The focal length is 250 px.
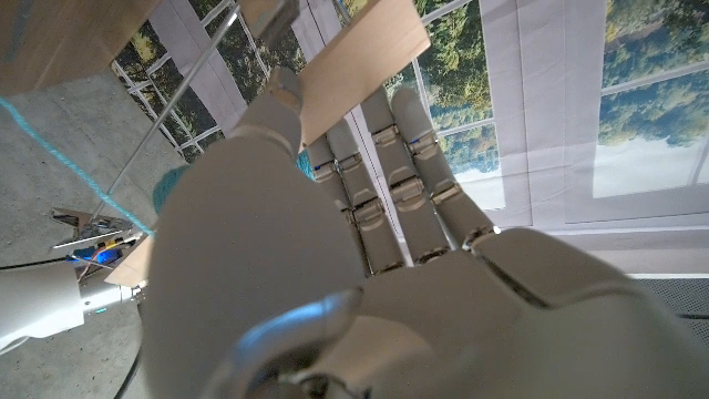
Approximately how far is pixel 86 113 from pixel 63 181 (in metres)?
0.200

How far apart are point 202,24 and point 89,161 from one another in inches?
20.81

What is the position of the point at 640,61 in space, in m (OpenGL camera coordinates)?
(0.437, 0.198, -0.369)

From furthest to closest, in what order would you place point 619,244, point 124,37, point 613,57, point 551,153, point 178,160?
point 178,160, point 124,37, point 619,244, point 551,153, point 613,57

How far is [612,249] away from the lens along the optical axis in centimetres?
54.5

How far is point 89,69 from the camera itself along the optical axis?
71.3 cm

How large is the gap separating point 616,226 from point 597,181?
11.7 cm

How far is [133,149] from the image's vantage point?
32.79 inches

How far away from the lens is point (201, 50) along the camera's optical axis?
0.632 metres

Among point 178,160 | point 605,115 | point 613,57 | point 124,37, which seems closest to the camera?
point 613,57

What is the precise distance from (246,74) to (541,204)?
0.751 meters

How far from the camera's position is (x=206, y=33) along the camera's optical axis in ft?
1.969

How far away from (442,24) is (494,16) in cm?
8.0

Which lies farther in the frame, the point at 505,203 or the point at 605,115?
the point at 505,203

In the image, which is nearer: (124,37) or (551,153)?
(551,153)

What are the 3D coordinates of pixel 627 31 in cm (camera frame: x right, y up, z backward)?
(40.5, 23.2, -35.8)

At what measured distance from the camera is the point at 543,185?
51.9 centimetres

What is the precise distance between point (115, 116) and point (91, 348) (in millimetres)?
646

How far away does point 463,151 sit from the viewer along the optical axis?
0.539 metres

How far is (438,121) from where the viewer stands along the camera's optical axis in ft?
1.721

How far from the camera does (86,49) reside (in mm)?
613

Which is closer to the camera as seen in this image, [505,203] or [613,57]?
[613,57]

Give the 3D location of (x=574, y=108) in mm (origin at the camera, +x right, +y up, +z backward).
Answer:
(392, 156, -428)
